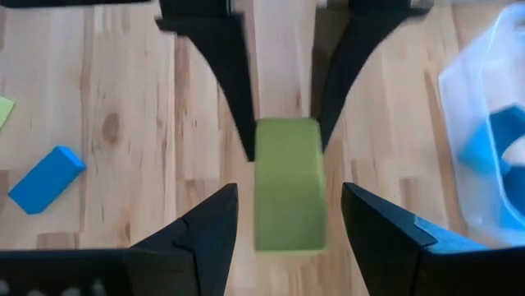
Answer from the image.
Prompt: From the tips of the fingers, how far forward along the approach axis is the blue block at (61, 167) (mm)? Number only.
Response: 132

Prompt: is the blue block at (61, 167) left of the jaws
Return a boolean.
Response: true

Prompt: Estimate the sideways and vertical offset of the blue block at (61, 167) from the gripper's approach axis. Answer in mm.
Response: 207 left and 49 down

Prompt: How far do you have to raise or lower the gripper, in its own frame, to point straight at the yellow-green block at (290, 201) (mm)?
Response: 4 down

